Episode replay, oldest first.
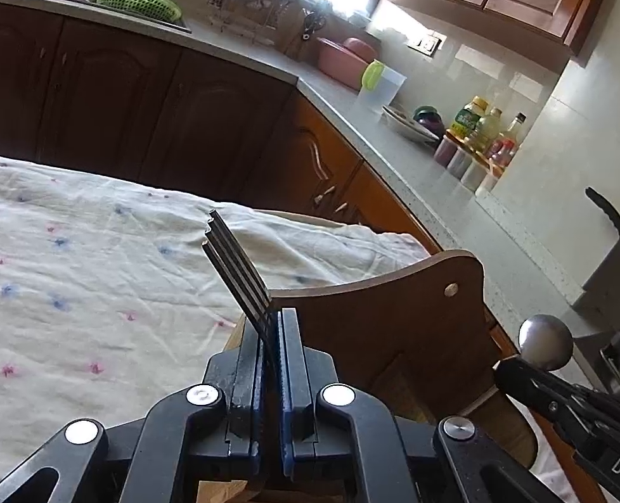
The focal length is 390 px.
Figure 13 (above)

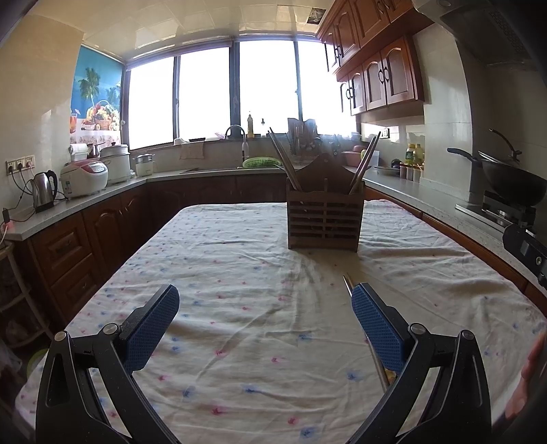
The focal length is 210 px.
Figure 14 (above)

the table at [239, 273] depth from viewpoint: 32.9 cm.
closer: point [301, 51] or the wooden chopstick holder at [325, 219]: The wooden chopstick holder at [325, 219].
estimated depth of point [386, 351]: 6.1 cm.
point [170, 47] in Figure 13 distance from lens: 90.6 cm.
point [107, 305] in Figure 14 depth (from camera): 23.4 cm.
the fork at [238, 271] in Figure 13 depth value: 10.2 cm.
